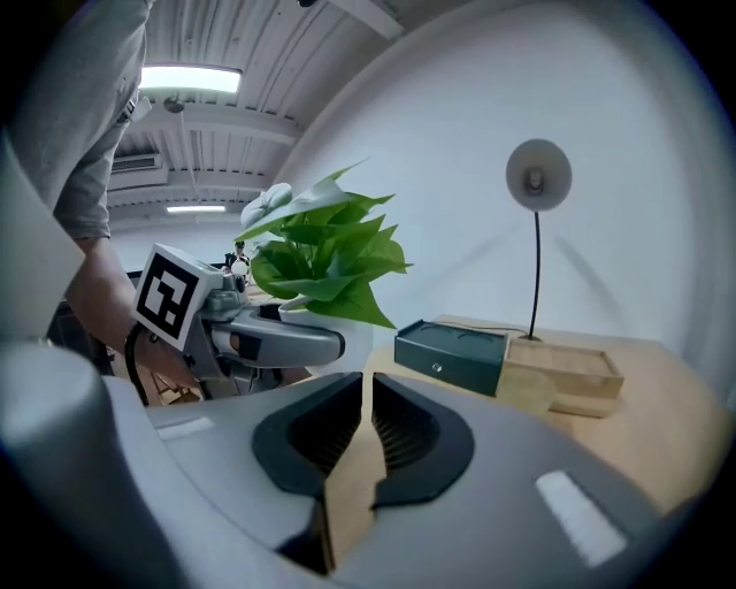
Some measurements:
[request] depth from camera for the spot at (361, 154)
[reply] about 1.058 m
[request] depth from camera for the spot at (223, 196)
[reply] about 3.028 m
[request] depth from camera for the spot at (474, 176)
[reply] about 0.605 m
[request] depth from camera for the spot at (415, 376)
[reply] about 0.347 m
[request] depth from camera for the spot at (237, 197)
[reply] about 3.232 m
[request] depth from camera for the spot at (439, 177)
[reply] about 0.719 m
